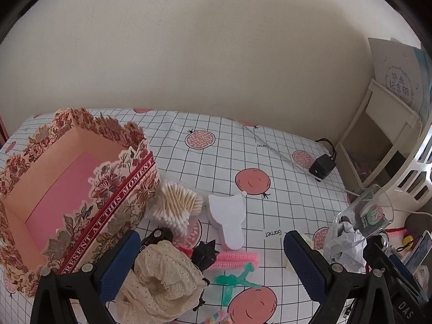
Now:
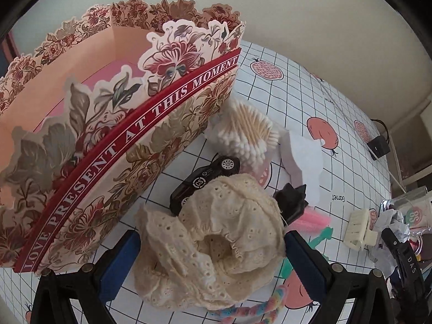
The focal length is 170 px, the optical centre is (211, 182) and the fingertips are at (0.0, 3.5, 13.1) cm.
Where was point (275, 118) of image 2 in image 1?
[203, 185]
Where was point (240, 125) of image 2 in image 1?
[168, 203]
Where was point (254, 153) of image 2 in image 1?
[178, 222]
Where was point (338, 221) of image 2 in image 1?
[277, 252]
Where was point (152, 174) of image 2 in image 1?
[117, 245]
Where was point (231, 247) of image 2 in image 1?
[161, 283]
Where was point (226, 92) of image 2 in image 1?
[154, 182]
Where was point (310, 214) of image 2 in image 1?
[233, 255]
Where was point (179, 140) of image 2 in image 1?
[129, 222]
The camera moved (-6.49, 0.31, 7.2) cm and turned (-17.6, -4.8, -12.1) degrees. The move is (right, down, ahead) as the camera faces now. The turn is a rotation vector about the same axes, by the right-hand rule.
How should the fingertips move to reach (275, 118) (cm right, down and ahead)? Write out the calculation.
Match in image 1: (203, 185)
Lens distortion: too large to triangulate
Depth by eye ≈ 20.1 cm
Right of the camera ≈ 8.5 cm
Down from the camera ≈ -8.5 cm
From the fingertips = (right, down, depth) - fingertips = (8.5, -8.5, 20.1) - (0.0, 3.5, 13.1) = (8.5, -12.0, 7.0) cm
If I closed now, would that point be between the fingertips? no
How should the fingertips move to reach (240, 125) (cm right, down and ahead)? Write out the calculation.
Match in image 1: (168, 203)
Lens distortion: small
Corrected for the turn = (168, 203) rotated by (17.6, 4.8, 12.1) degrees = (184, 143)
Disparity in x = 184 - 240 = -56 px
Pixels from centre = 184 - 211 = -27 px
Depth = (focal length * move right - pixels from centre * move ahead) / disparity = (170 * (-6.49) - (-27) * 7.2) / (-56) = (-1103.3 - (-194.4)) / (-56) = -908.9 / (-56) = 16.2 cm
Right of the camera ≈ 3.0 cm
Down from the camera ≈ -5.8 cm
From the fingertips = (right, down, depth) - fingertips = (3.0, -5.8, 16.2) - (0.0, 3.5, 13.1) = (3.0, -9.3, 3.1) cm
If I closed now, would that point be between the fingertips? no
